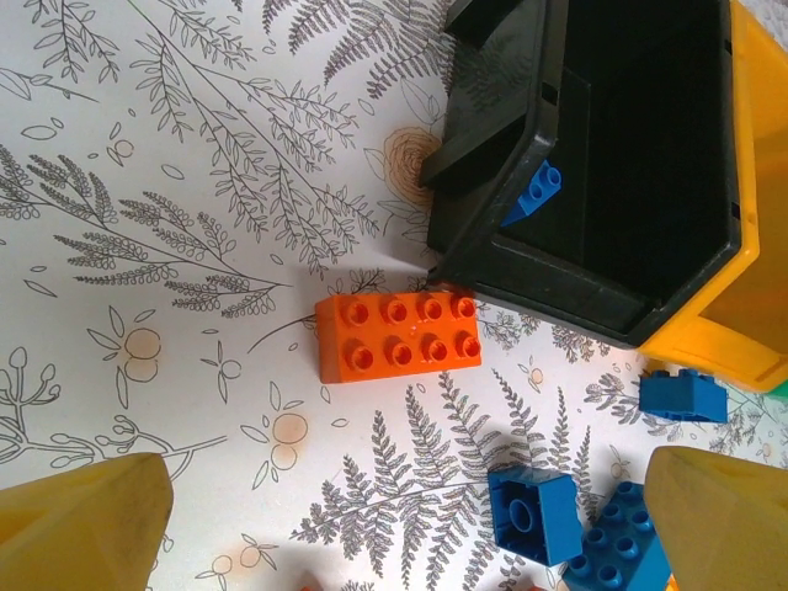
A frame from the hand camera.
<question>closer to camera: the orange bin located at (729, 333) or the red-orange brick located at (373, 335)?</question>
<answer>Between the orange bin located at (729, 333) and the red-orange brick located at (373, 335), the one more in the foreground is the red-orange brick.</answer>
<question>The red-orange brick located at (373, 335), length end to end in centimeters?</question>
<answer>The real-world length of the red-orange brick located at (373, 335) comes to approximately 6.5 cm.</answer>
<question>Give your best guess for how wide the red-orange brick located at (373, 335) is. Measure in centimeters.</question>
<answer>Edge to edge, the red-orange brick located at (373, 335) spans 3.0 cm.</answer>
